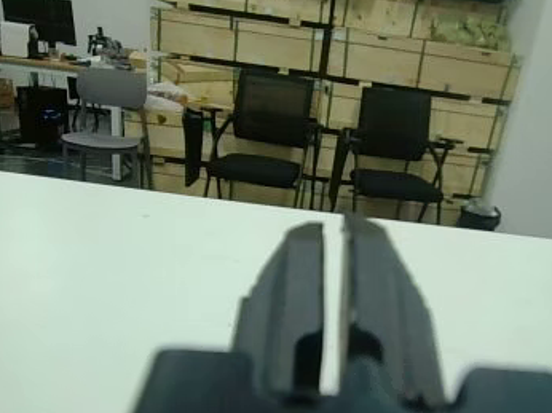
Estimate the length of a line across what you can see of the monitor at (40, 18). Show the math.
Physical span ≈ 46.3 cm
Edge pixels: (3, 16), (73, 21)
Span in the image = √((73 − 3)² + (21 − 16)²) = 70 px
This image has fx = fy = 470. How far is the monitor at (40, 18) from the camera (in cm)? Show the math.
Depth = focal length × physical span ÷ span in the image = 470 × 46.3 ÷ 70 = 310.9 cm
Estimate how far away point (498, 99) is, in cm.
280.3
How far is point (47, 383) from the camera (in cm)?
25.9
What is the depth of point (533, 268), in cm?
54.7
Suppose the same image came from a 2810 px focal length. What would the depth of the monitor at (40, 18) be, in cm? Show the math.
Depth = focal length × physical span ÷ span in the image = 2810 × 46.3 ÷ 70 = 1858.6 cm
